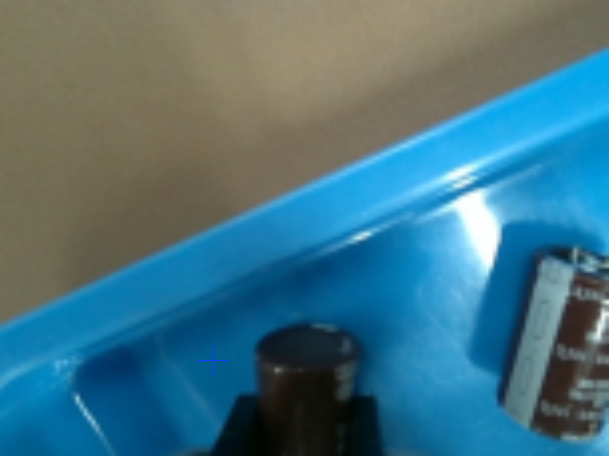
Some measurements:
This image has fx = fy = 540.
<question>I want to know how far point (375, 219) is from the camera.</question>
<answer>about 12.5 cm</answer>
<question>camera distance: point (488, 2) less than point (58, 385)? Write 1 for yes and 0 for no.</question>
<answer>1</answer>
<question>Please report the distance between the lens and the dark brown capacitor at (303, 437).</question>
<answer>about 13.7 cm</answer>
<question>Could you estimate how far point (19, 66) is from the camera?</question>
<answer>about 15.2 cm</answer>
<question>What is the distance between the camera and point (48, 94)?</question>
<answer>about 15.3 cm</answer>
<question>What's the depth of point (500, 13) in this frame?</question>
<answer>about 14.0 cm</answer>
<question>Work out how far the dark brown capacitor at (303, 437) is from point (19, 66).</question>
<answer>about 12.6 cm</answer>
